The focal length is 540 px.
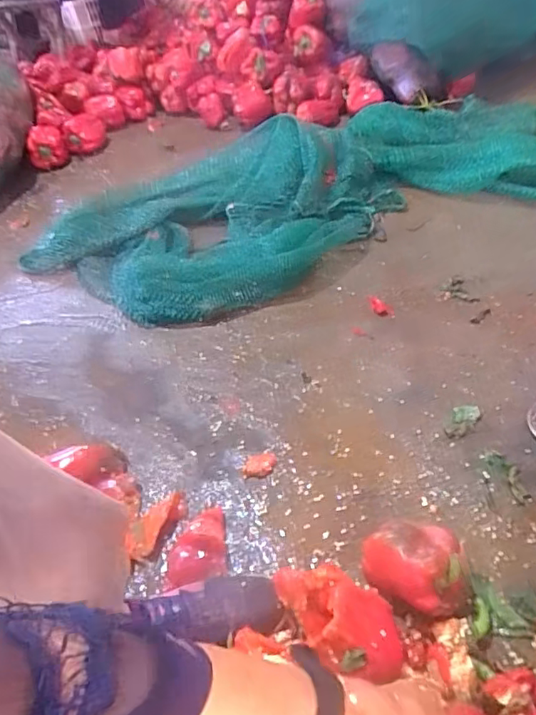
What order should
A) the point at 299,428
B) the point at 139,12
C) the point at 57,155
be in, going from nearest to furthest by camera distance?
the point at 299,428
the point at 57,155
the point at 139,12

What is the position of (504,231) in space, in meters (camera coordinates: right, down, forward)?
(0.431, -0.230, 0.962)

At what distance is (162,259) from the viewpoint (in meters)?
0.909

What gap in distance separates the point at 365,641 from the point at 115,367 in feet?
1.829

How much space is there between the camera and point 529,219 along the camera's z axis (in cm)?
97.1

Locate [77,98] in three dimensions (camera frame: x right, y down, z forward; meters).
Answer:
(-0.486, -0.664, 1.419)

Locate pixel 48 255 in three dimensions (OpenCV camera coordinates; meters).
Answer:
(-0.426, -0.199, 1.086)

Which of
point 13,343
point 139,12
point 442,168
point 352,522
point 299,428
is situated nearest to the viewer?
point 352,522

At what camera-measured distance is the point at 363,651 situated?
475 mm

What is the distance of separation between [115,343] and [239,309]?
20.9 cm

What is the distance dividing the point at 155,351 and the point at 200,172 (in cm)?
50.9

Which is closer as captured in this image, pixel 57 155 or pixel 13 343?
pixel 13 343

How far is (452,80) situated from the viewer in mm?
1351

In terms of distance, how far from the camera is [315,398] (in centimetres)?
78.6

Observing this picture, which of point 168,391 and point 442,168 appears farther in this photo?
point 442,168

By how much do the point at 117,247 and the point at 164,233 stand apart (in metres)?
0.103

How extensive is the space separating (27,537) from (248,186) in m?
0.830

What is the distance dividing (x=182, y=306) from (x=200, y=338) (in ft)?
0.218

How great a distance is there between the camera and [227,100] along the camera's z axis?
4.674 feet

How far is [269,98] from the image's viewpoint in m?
1.381

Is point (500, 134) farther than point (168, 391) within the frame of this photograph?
Yes

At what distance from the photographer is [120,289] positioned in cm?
97.7

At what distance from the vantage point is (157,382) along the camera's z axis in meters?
0.840
